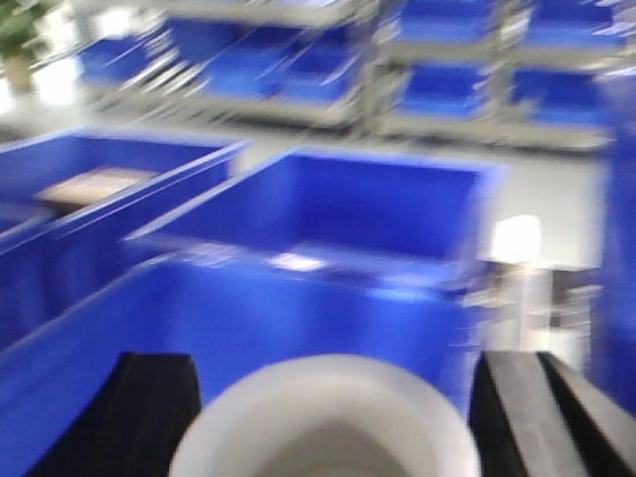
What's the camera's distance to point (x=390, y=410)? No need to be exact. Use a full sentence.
The camera sees point (x=390, y=410) at a depth of 11 cm.
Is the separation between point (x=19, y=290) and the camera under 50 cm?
no
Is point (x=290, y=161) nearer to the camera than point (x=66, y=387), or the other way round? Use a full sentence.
Looking at point (x=66, y=387) and point (x=290, y=161), the camera sits closer to point (x=66, y=387).
